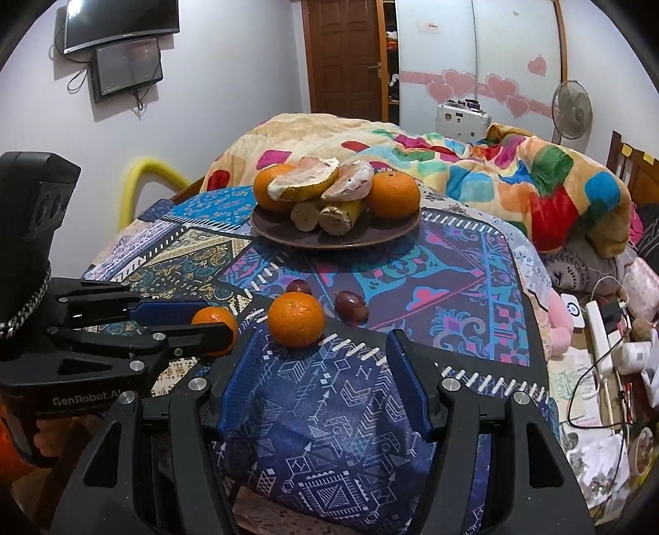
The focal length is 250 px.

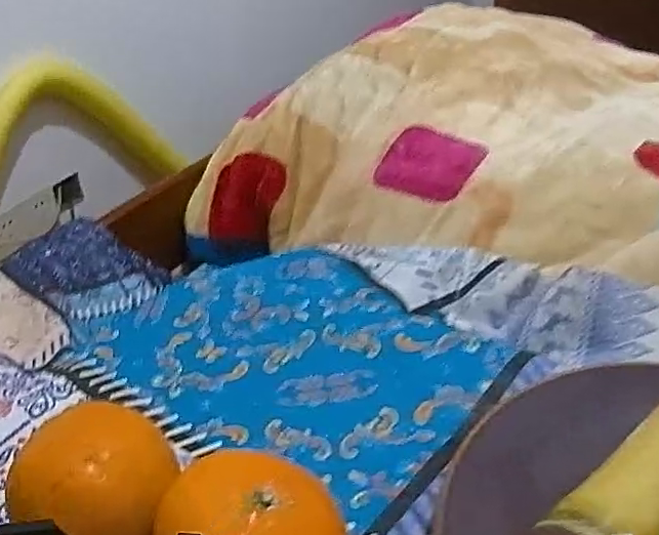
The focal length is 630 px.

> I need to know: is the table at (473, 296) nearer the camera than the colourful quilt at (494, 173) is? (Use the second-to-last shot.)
Yes.
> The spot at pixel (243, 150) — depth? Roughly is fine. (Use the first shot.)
0.72 m.
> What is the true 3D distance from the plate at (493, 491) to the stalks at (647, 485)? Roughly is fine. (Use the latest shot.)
0.06 m.
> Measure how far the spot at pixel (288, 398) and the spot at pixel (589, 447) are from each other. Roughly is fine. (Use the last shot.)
0.13 m.
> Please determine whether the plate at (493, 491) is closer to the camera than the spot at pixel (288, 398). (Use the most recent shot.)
Yes.
